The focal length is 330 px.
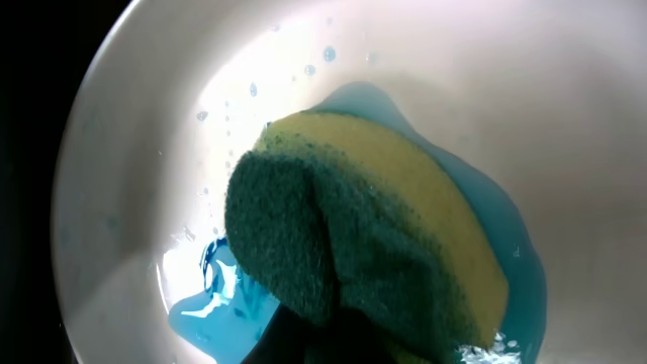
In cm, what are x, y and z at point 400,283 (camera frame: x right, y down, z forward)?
(1.8, 2.3, 7.6)

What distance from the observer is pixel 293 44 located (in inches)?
3.33

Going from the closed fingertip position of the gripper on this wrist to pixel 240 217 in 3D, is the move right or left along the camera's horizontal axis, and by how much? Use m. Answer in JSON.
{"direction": "left", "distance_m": 0.021}

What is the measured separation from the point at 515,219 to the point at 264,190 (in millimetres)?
67

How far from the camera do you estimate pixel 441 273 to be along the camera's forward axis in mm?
77

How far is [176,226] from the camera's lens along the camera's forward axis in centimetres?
10.2

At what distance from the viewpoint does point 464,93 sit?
3.28 inches

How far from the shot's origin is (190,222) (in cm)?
10.0

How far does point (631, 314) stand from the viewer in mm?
91

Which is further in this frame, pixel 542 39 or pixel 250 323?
pixel 250 323

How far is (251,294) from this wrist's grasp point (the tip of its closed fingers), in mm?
21

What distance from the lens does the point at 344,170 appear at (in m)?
0.078

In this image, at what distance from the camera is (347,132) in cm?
8.3

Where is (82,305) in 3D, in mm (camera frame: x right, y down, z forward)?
(-81, 41, 109)

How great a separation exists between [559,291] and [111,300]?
14.0 centimetres

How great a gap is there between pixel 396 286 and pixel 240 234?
1.63 inches

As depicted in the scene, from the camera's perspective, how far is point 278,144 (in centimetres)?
8.2

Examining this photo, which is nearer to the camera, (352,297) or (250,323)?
(352,297)

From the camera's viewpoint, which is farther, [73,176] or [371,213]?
[73,176]

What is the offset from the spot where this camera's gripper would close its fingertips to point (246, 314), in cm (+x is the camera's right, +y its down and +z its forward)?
(-2.3, 0.6, 0.3)

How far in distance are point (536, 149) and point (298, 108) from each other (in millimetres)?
63

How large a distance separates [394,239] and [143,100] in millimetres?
79

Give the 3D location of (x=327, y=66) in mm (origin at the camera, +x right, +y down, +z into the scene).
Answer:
(1, -30, 85)

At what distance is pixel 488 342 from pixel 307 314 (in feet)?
0.163

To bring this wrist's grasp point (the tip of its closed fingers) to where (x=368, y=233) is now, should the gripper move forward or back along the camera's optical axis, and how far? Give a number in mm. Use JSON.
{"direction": "back", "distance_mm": 20}
